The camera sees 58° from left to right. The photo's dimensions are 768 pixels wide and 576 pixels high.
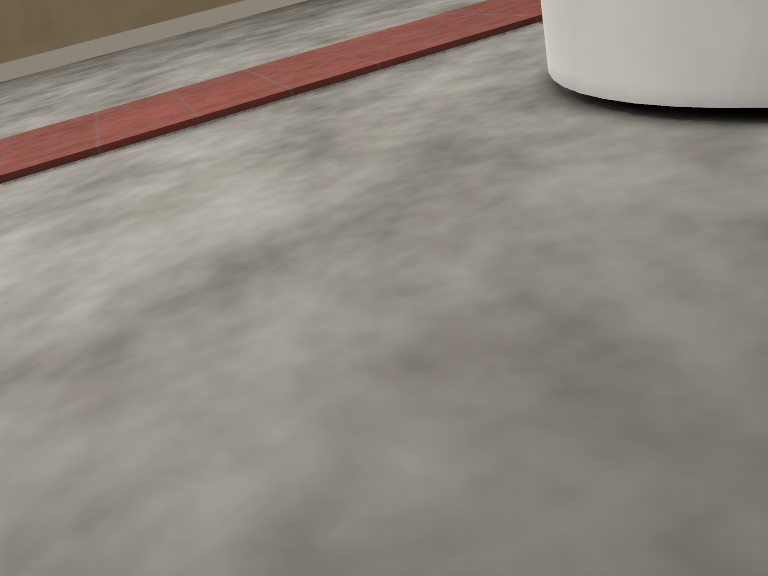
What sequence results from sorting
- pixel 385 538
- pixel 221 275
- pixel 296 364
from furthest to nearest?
1. pixel 221 275
2. pixel 296 364
3. pixel 385 538

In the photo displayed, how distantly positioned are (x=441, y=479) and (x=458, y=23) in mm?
1753

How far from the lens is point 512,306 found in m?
0.560

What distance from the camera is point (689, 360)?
45.2 cm

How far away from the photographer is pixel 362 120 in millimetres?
1239

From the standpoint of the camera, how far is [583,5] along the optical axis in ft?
3.045

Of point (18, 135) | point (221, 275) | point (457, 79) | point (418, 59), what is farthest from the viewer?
point (18, 135)

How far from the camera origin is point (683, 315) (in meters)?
0.497

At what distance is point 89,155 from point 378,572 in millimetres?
1357

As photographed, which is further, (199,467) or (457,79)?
(457,79)

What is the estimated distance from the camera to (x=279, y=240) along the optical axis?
80.5 centimetres

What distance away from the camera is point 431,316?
57.4cm

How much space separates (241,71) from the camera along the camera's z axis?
2034 millimetres

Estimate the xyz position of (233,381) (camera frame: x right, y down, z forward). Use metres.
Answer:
(-0.120, 0.075, 0.552)

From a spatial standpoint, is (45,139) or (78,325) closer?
(78,325)

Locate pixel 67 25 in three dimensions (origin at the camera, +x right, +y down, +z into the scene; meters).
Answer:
(-2.795, -2.318, 6.114)

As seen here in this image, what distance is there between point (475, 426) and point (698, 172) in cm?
43.5

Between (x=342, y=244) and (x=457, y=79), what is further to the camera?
(x=457, y=79)

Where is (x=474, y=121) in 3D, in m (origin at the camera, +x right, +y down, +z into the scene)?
(0.140, -0.258, 1.072)

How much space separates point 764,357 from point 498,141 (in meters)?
0.579

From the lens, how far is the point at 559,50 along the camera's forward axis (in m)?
1.038

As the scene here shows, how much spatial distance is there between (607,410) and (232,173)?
827 mm

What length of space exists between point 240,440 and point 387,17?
241.6 centimetres
